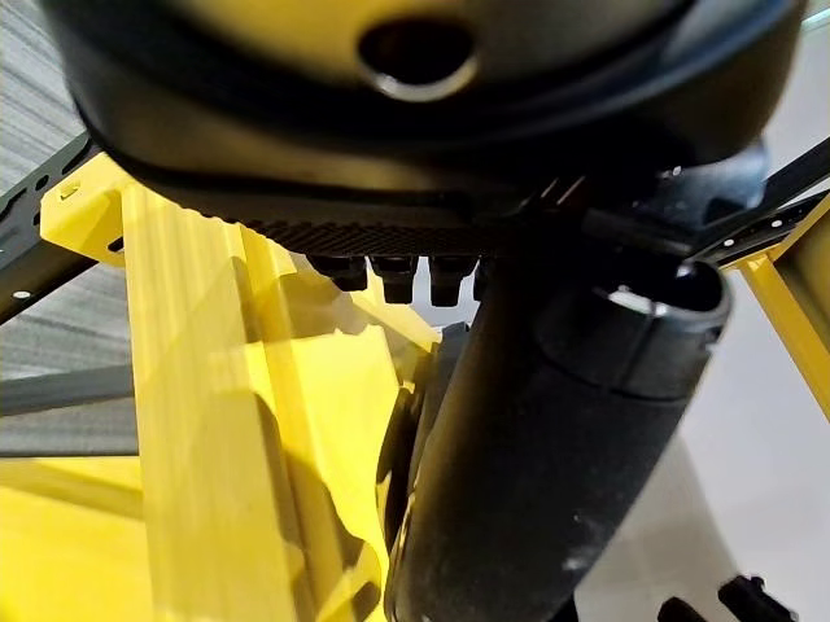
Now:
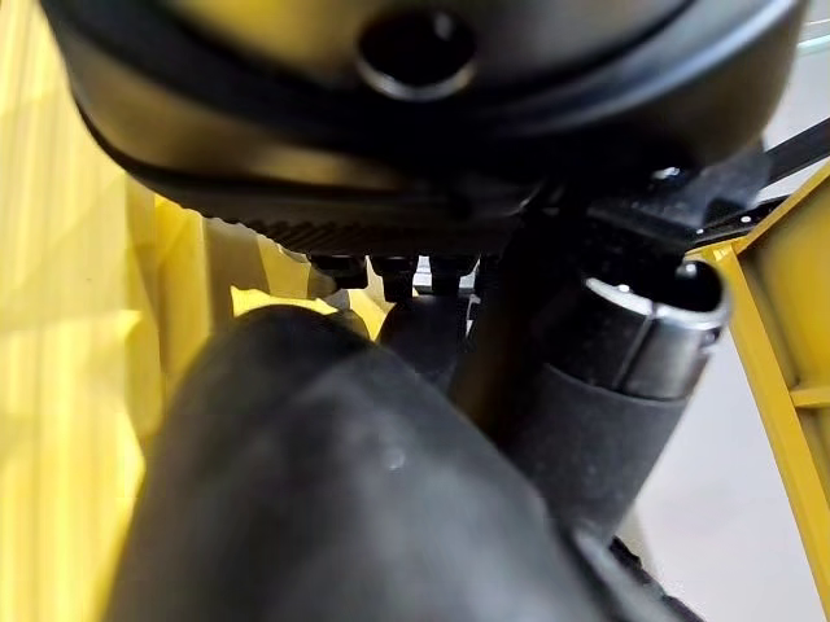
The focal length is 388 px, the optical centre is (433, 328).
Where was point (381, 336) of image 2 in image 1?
[450, 470]
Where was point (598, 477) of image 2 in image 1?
on the gripper
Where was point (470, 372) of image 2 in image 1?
on the gripper
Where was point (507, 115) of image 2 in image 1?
on the gripper
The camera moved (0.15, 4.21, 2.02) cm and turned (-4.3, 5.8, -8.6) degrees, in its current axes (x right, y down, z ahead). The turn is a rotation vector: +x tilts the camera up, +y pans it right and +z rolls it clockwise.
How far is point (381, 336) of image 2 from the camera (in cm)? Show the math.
Match in image 1: (450, 470)
Lens distortion: small
With the camera's turn undone = (450, 470) rotated by (4.3, -5.8, 8.6) degrees = (392, 436)
Disparity in y = 436 − 336 = 100 px
Pixels from centre = 436 − 328 = 108 px
Depth = (focal length × move down − pixels from centre × move ahead) / disparity = (388 × 4.21 − 108 × 2.02) / 100 = (1633.48 − 218.16) / 100 = 1415.32 / 100 = 14.2 cm
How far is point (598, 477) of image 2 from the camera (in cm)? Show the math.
Match in image 1: it moves with the camera, so can't triangulate
Depth ≈ 6.0 cm
